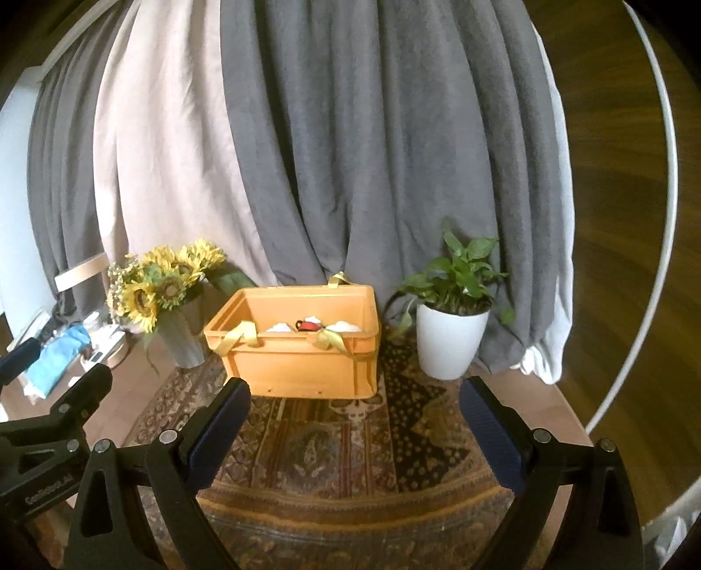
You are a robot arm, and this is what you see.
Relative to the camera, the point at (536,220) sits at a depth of 15 inches.
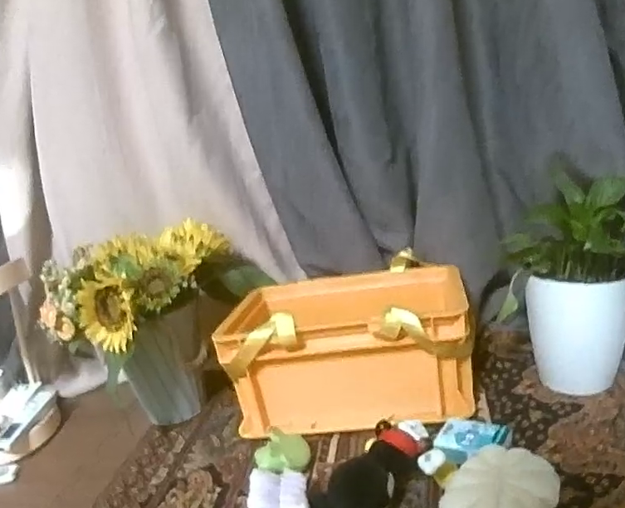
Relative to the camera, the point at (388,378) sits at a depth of 22 inches.
